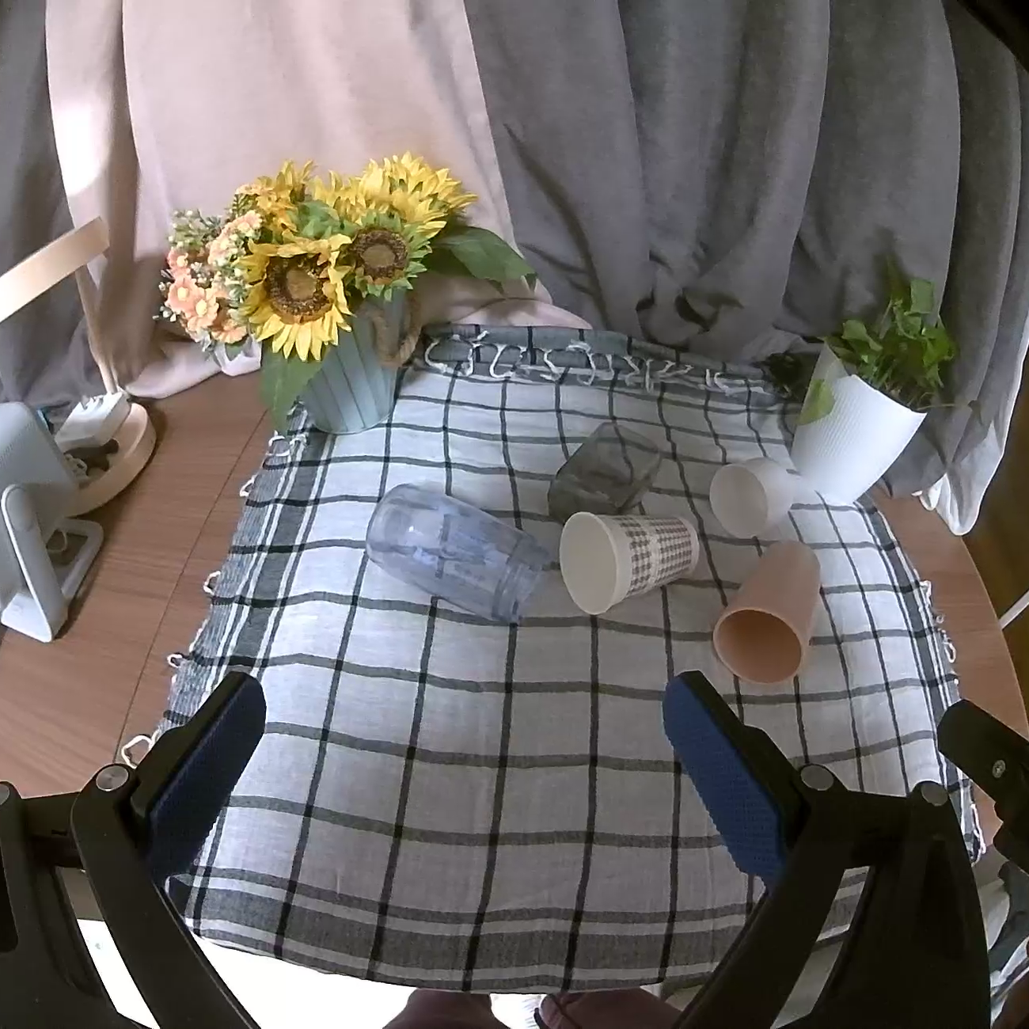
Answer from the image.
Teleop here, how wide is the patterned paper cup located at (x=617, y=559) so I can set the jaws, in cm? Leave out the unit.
5.8
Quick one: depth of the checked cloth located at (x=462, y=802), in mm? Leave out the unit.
277
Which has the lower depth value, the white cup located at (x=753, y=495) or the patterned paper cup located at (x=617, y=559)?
patterned paper cup
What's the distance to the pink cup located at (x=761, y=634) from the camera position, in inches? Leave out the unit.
13.1
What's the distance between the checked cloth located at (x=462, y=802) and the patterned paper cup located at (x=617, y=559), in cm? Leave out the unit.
18.8
